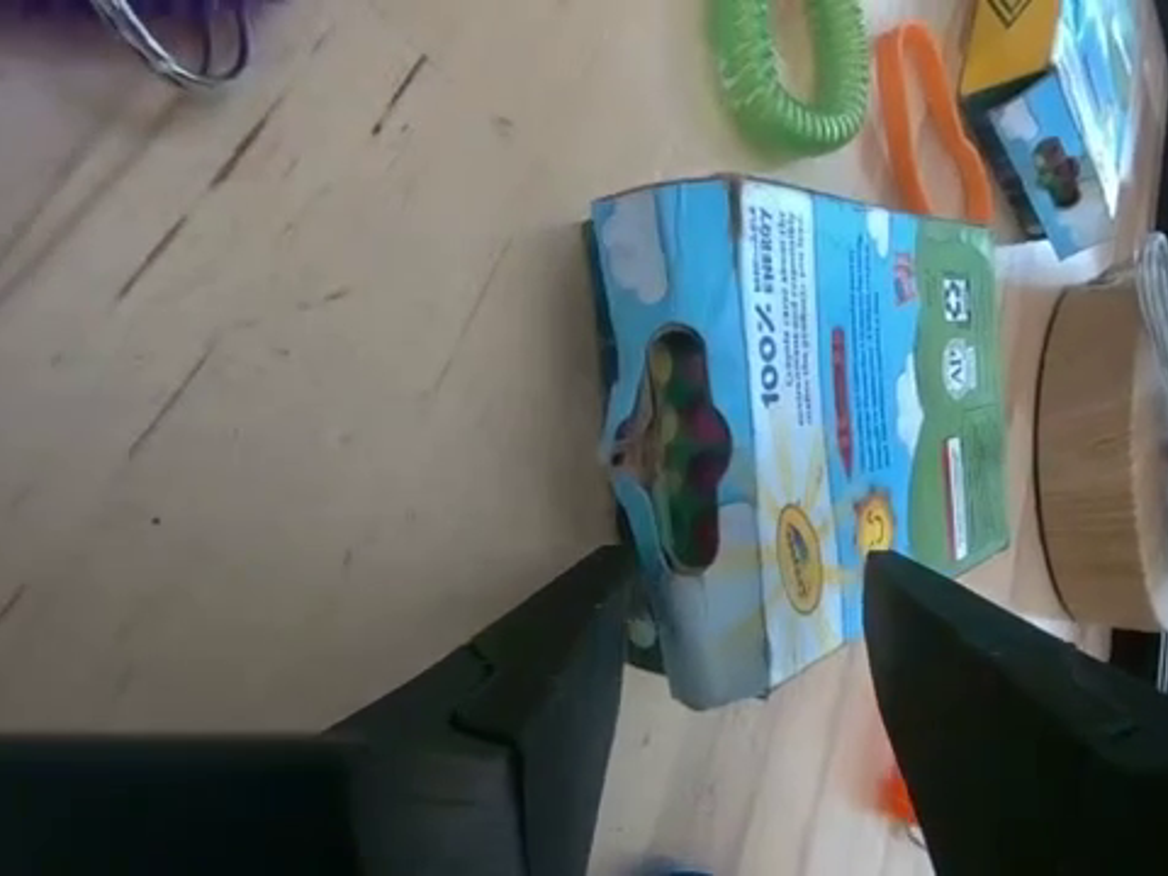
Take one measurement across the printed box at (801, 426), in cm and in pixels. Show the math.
Physical size: about 6.9 cm
Opposite edges: (790, 187), (812, 663)
Apparent size = sqrt((812 - 790)^2 + (663 - 187)^2) = 477 px
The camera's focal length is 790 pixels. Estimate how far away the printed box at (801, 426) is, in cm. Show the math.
Distance = focal length * physical size / apparent size = 790 * 6.9 / 477 = 11.4 cm
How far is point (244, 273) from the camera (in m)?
0.083
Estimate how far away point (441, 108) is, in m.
0.101
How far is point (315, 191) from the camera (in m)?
0.088
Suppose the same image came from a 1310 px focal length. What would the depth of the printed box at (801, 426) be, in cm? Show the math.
Distance = focal length * physical size / apparent size = 1310 * 6.9 / 477 = 18.9 cm
